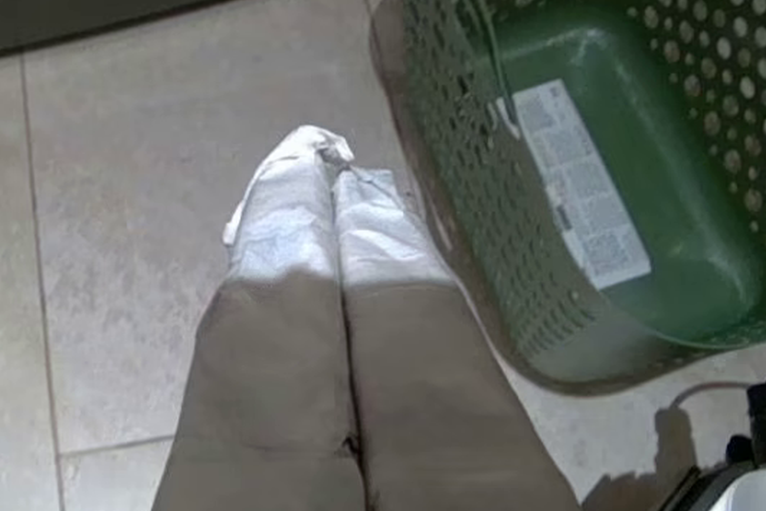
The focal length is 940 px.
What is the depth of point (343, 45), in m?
0.876
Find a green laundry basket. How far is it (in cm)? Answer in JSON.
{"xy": [699, 59], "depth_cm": 76.3}
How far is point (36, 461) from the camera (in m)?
0.776
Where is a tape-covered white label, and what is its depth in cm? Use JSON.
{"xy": [604, 242], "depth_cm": 79.7}
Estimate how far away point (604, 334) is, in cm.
53.1
